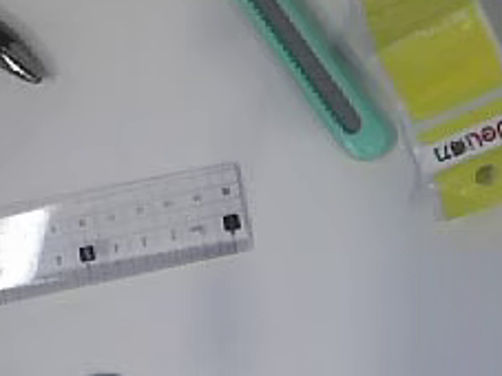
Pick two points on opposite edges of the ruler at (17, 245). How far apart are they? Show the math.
Real size: about 3.0 cm
Edge pixels: (10, 211), (27, 295)
Size in pixels = sqrt((27 - 10)^2 + (295 - 211)^2) = 86 px
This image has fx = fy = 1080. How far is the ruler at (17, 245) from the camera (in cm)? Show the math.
Depth = focal length * real size / size in pixels = 1080 * 3.0 / 86 = 37.7 cm
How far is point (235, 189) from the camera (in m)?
0.358
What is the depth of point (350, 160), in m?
0.350
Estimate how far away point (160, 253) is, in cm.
36.0
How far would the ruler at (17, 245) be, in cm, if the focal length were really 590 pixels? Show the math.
Depth = focal length * real size / size in pixels = 590 * 3.0 / 86 = 20.6 cm
